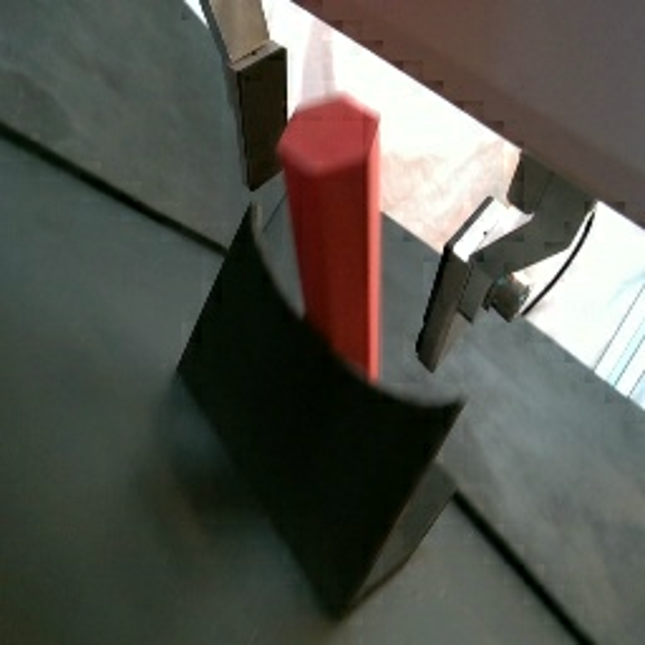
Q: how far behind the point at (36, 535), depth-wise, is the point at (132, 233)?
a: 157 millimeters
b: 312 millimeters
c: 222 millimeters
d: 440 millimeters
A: c
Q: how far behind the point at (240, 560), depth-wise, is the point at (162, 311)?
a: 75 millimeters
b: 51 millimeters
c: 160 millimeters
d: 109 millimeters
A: d
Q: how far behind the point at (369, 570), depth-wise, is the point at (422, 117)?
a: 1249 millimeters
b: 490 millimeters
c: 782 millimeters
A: b
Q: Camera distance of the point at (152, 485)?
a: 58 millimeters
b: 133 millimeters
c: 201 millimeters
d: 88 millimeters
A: b
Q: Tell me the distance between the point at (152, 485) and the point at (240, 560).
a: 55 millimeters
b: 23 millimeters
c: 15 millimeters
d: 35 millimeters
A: d
